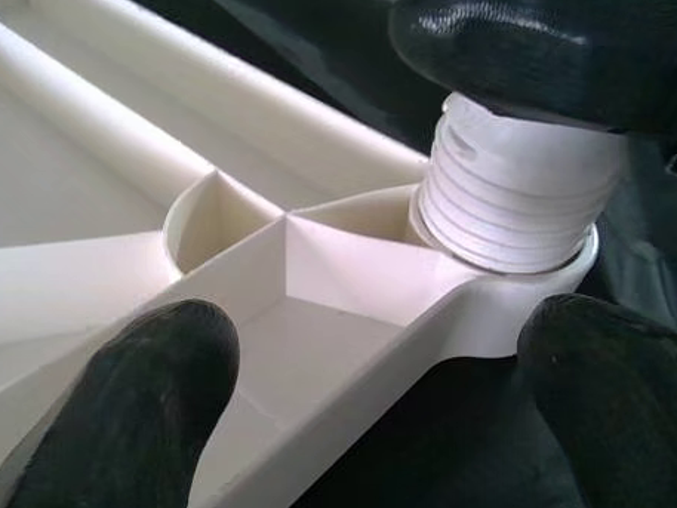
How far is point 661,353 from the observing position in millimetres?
72

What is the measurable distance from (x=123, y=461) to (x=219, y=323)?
3.8 cm

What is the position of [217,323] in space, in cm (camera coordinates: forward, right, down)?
(9.7, -2.0, 1.1)

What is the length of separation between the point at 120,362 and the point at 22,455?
14mm

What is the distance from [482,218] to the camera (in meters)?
0.171

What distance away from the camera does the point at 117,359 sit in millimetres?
72

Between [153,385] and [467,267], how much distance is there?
4.99 inches

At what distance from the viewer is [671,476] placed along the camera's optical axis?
0.064 metres

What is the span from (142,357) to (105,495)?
0.053 feet

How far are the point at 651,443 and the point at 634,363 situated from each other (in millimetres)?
10

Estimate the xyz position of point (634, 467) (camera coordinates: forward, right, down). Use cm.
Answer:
(6.9, 3.4, 2.5)

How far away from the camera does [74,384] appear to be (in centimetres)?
7.7

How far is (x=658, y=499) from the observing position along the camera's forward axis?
0.065 metres

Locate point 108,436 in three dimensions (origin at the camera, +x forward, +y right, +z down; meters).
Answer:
(0.060, -0.023, 0.018)

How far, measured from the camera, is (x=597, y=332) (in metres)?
0.082

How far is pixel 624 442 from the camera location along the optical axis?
71 millimetres

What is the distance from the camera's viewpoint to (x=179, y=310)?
0.093 meters
